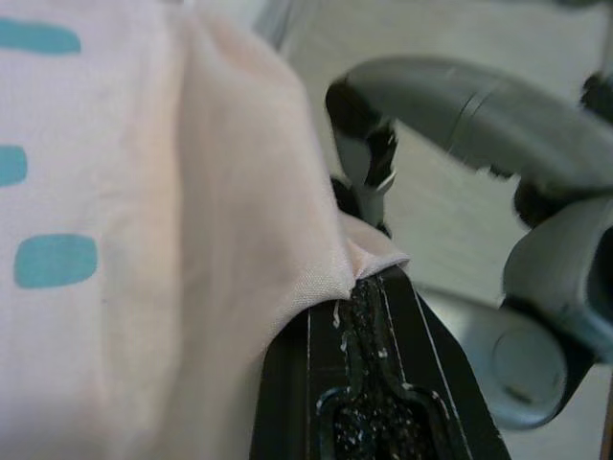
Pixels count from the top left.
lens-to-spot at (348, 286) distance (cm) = 7.3
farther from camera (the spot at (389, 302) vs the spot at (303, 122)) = spot at (303, 122)
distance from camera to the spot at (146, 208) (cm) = 13.4
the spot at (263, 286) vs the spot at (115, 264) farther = spot at (115, 264)
